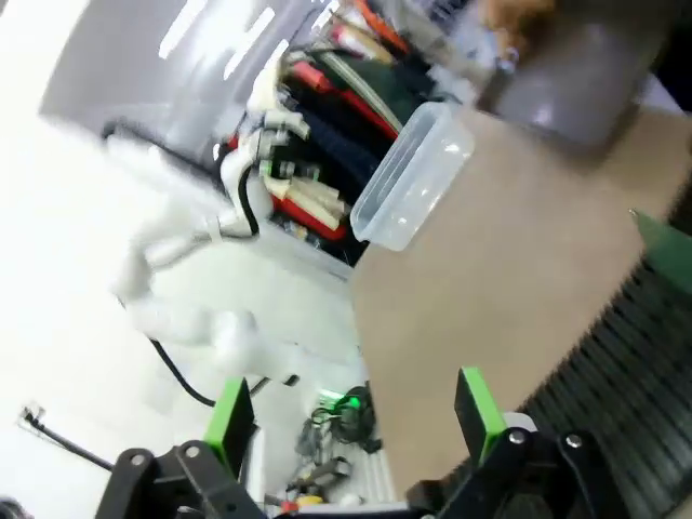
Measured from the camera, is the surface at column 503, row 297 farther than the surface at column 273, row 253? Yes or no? no
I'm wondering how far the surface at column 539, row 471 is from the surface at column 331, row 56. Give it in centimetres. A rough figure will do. 191 centimetres
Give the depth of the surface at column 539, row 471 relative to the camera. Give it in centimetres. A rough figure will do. 9 centimetres
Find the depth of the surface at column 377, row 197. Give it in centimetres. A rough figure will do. 91 centimetres
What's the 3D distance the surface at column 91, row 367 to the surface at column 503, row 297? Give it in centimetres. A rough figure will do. 266 centimetres
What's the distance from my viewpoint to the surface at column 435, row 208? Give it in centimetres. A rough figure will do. 79 centimetres
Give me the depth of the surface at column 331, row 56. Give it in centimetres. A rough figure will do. 167 centimetres
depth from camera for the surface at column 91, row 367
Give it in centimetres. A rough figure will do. 219 centimetres
